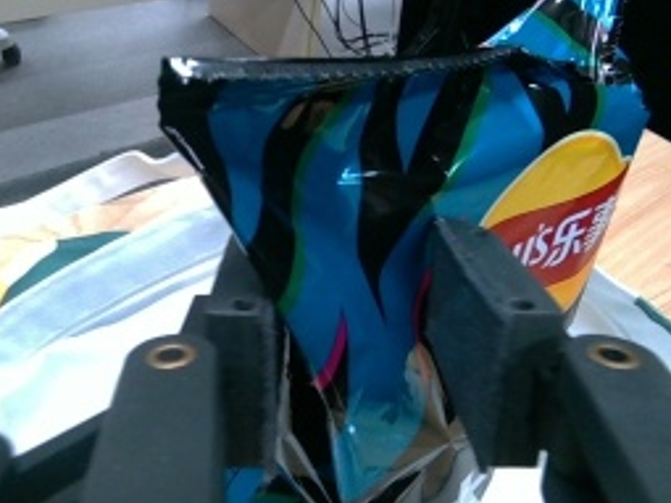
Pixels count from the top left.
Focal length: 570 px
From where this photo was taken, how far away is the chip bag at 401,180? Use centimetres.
8.6
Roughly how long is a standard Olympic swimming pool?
A standard Olympic swimming pool is 50 metres long.
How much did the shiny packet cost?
The photo can't tell us what the packet cost.
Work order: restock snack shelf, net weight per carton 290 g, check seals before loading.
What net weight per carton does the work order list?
290 g
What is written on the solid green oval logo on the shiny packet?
The logo isn't green; it is yellow with a red band carrying white Chinese characters.
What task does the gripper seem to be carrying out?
It seems to be gripping a shiny snack bag to pick it up or put it down.
